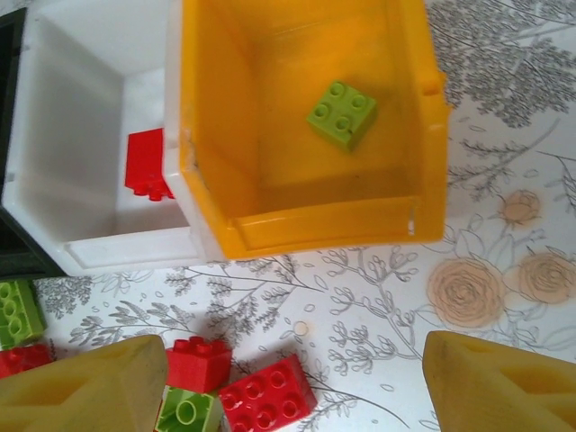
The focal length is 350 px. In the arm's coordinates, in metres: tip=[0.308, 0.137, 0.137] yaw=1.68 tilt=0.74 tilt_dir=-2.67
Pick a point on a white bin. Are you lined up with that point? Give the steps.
White bin: pixel (81, 117)
Where the gripper would land, going straight down: (359, 323)
Error right in the picture ≈ -0.183 m
Error up in the picture ≈ 0.146 m
Picture right, in the arm's axes = (cos(yaw), sin(yaw)) = (cos(1.68), sin(1.68)) = (-0.109, 0.994)
Picture up, in the arm's axes = (-sin(yaw), cos(yaw)) = (-0.994, -0.109)
Move = error right × picture right + error up × picture up = -0.183 × (-0.109, 0.994) + 0.146 × (-0.994, -0.109) = (-0.125, -0.198) m
Target = tip + move = (0.308, 0.137) + (-0.125, -0.198) = (0.183, -0.061) m
Distance to move = √((-0.125)² + (-0.198)²) = 0.234 m
Lined up (within 0.02 m)? 0.234 ≥ 0.02, so no
